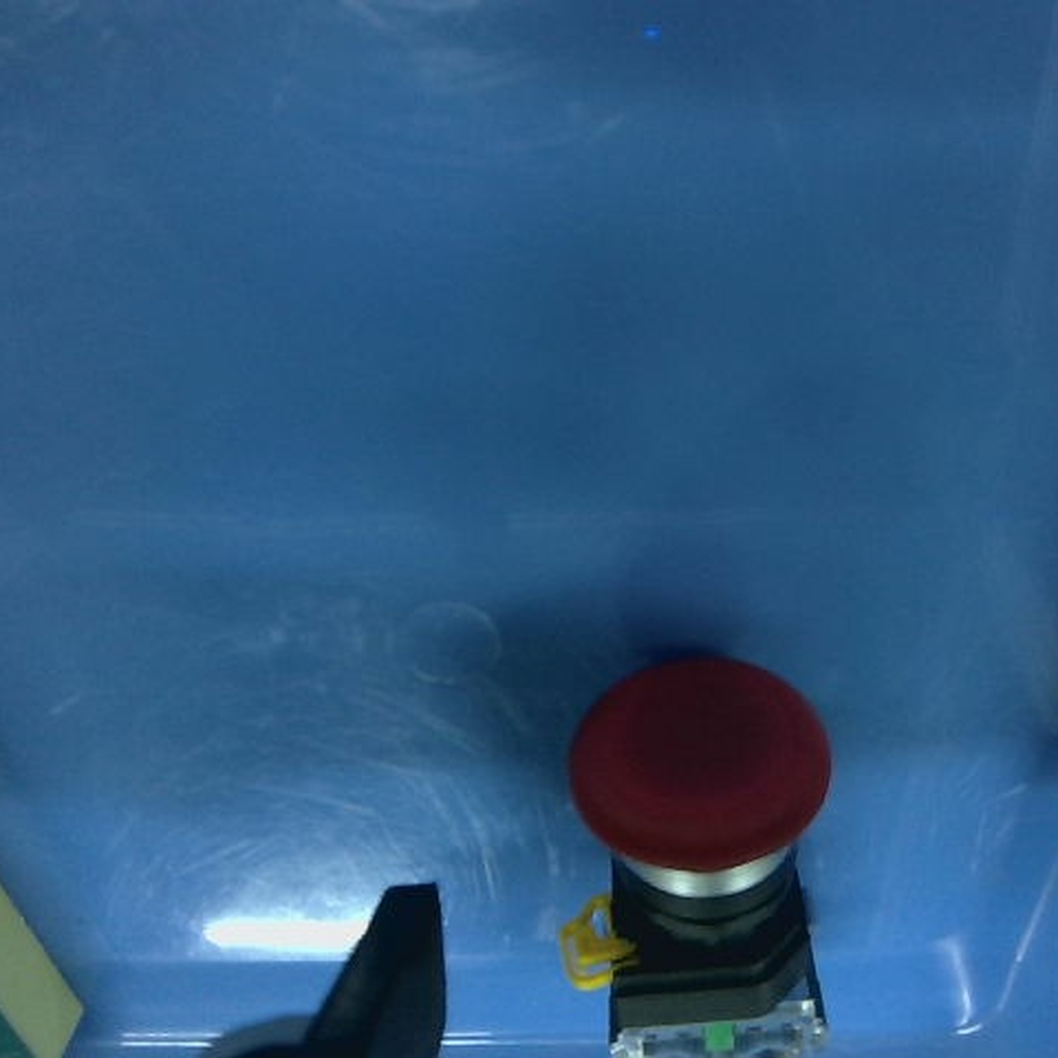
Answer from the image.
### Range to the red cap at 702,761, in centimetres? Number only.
14.8

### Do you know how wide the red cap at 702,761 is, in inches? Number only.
1.5

